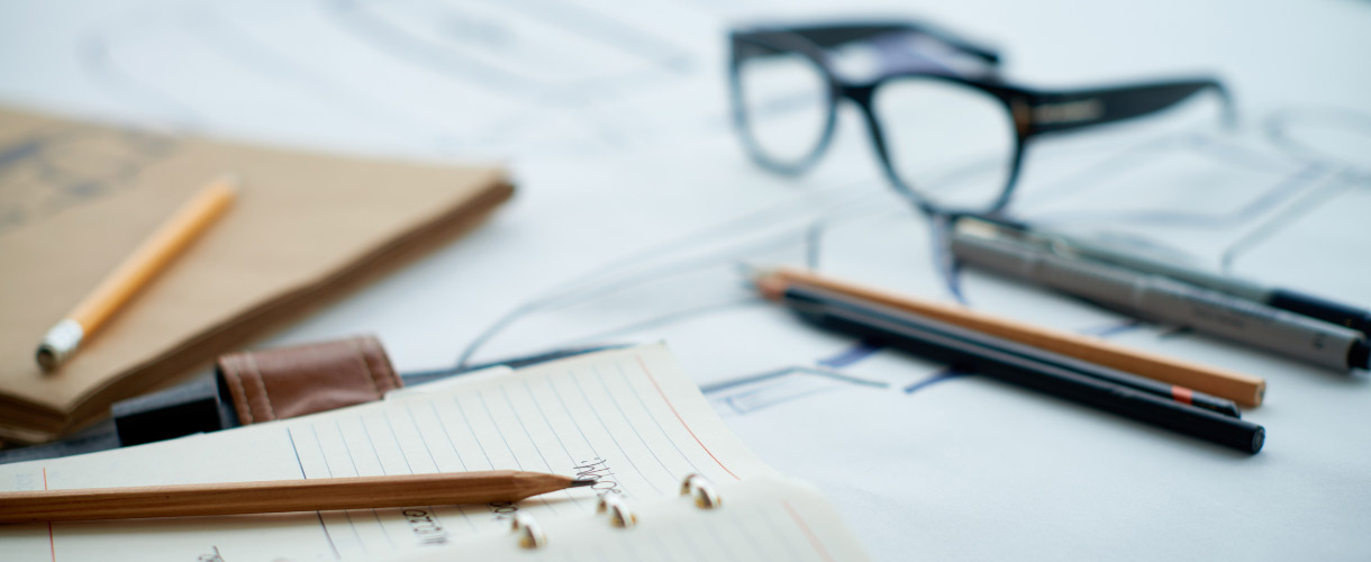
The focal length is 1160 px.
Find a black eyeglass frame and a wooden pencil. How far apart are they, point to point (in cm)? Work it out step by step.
Black eyeglass frame: pixel (1011, 98), depth ≈ 41.4 cm
Wooden pencil: pixel (1033, 337), depth ≈ 31.9 cm
Offset in the image plane ≈ 8.4 cm
Depth offset = 41.4 - 31.9 = 9.5 cm
Distance = sqrt(offset in the image plane^2 + depth offset^2) = sqrt(8.4^2 + 9.5^2) = 12.7 cm
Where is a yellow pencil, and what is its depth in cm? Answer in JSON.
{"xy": [136, 272], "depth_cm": 36.0}
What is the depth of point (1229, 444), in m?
0.282
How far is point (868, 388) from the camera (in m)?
0.318
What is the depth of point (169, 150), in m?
0.454
